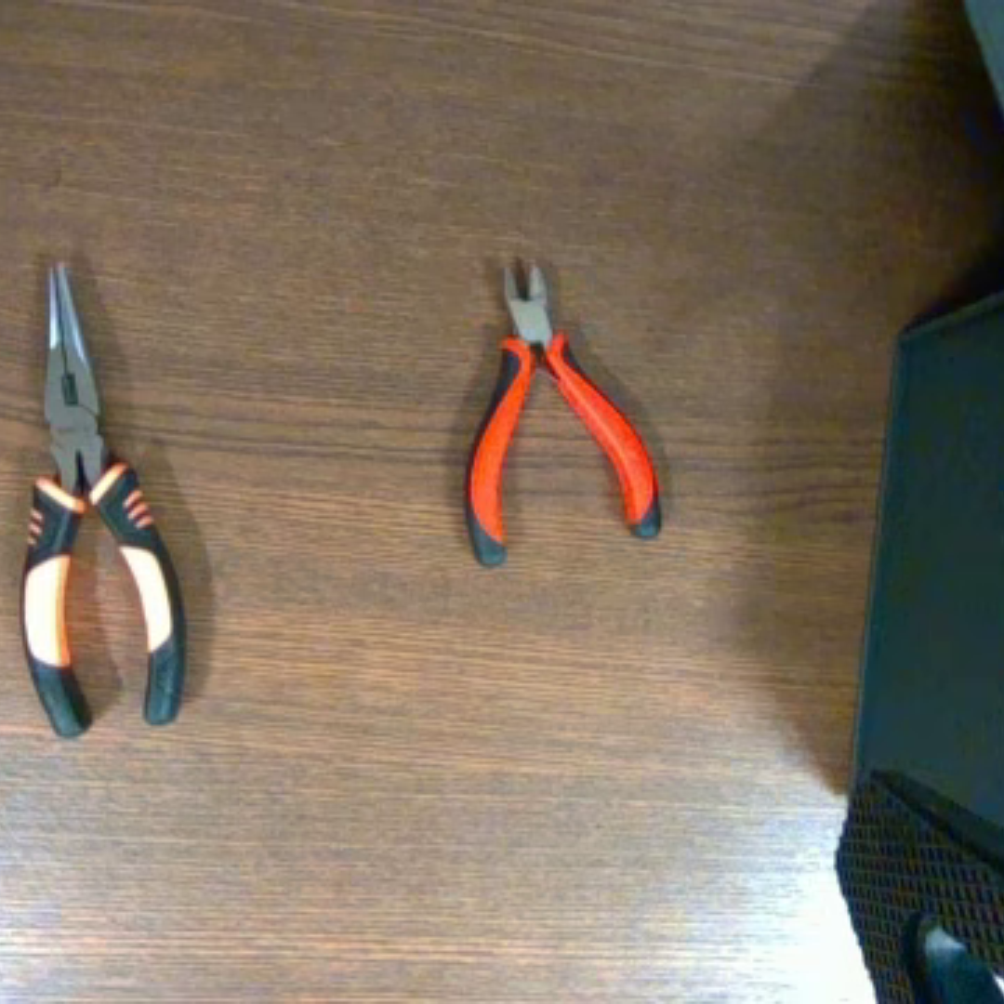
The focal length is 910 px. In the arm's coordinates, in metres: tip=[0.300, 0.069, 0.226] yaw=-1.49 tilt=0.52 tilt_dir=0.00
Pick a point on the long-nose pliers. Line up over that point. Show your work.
Long-nose pliers: at (99, 483)
Going straight down, the gripper lands at: (387, 637)
Offset right in the picture ≈ -0.101 m
Offset up in the picture ≈ 0.052 m
Picture right, in the arm's axes = (cos(yaw), sin(yaw)) = (cos(-1.49), sin(-1.49)) = (0.081, -0.997)
Picture up, in the arm's axes = (-sin(yaw), cos(yaw)) = (0.997, 0.081)
Move = offset right × picture right + offset up × picture up = -0.101 × (0.081, -0.997) + 0.052 × (0.997, 0.081) = (0.044, 0.105) m
Goal = tip + move = (0.300, 0.069) + (0.044, 0.105) = (0.344, 0.174) m
Length of the move = √(0.044² + 0.105²) = 0.114 m
Lined up before moving (within 0.02 m)? 0.114 ≥ 0.02, so no
